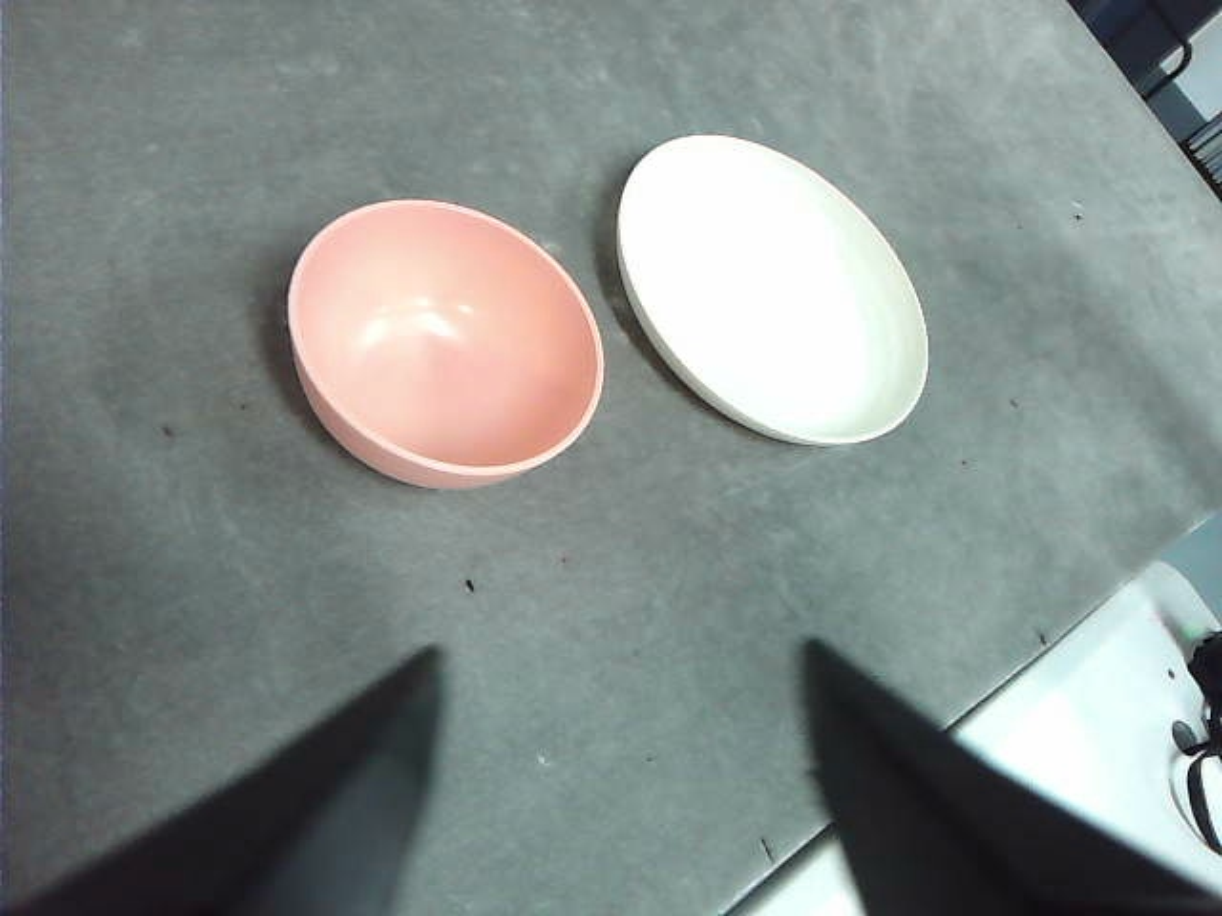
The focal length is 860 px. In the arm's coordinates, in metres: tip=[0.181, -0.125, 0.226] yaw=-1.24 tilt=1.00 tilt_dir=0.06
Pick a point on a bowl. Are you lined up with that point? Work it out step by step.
Bowl: pixel (445, 342)
Where the gripper would land if lowered vertically: (379, 876)
Error right in the image ~ -0.008 m (measured parallel to the ground, though from here the point appears right of the landing spot)
Error up in the image ~ 0.209 m
Image right, in the arm's axes = (cos(yaw), sin(yaw)) = (cos(-1.24), sin(-1.24)) = (0.325, -0.946)
Image up, in the arm's axes = (-sin(yaw), cos(yaw)) = (0.946, 0.325)
Move = error right * image right + error up * image up = -0.008 * (0.325, -0.946) + 0.209 * (0.946, 0.325) = (0.195, 0.075) m
Goal = tip + move = (0.181, -0.125) + (0.195, 0.075) = (0.376, -0.050) m
Distance to move = sqrt(0.195**2 + 0.075**2) = 0.209 m
Lined up (within 0.02 m)? 0.209 >= 0.02, so no
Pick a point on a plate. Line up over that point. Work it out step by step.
Plate: pixel (772, 283)
Where the gripper would land if lowered vertically: (379, 876)
Error right in the image ~ 0.174 m
Error up in the image ~ 0.322 m
Image right, in the arm's axes = (cos(yaw), sin(yaw)) = (cos(-1.24), sin(-1.24)) = (0.325, -0.946)
Image up, in the arm's axes = (-sin(yaw), cos(yaw)) = (0.946, 0.325)
Move = error right * image right + error up * image up = 0.174 * (0.325, -0.946) + 0.322 * (0.946, 0.325) = (0.361, -0.060) m
Goal = tip + move = (0.181, -0.125) + (0.361, -0.060) = (0.542, -0.185) m
Distance to move = sqrt(0.361**2 + (-0.060)**2) = 0.366 m
Lined up already (within 0.02 m)? 0.366 >= 0.02, so no
